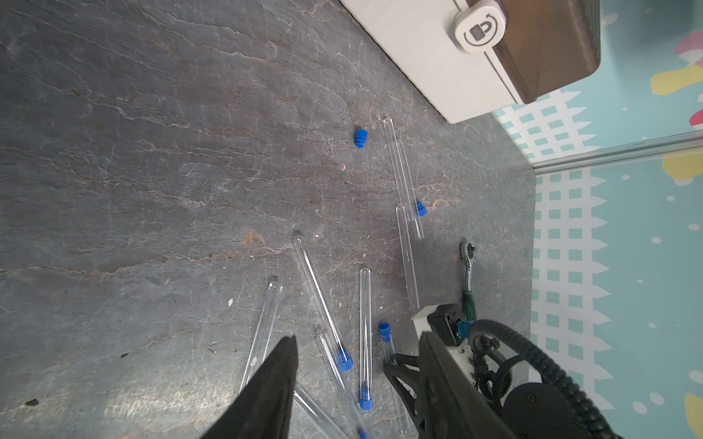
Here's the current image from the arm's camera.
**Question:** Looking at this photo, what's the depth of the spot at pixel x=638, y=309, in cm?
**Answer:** Maybe 58.4 cm.

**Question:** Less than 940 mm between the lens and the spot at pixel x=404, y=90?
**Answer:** yes

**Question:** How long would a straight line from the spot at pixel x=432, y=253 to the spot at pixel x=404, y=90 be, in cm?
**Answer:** 26.3 cm

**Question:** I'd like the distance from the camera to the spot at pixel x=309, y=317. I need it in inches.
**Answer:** Maybe 10.8 in.

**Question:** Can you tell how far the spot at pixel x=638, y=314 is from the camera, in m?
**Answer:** Estimated at 0.582 m.

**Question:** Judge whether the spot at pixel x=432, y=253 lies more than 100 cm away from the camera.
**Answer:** no

